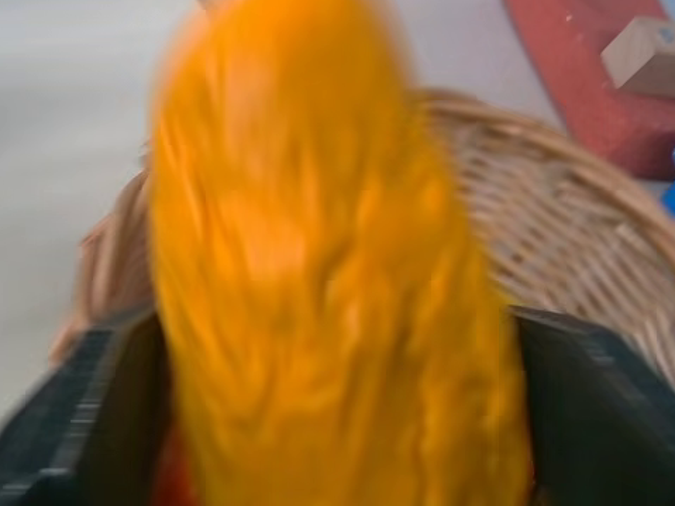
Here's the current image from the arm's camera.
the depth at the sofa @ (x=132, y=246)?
I don't see a sofa.
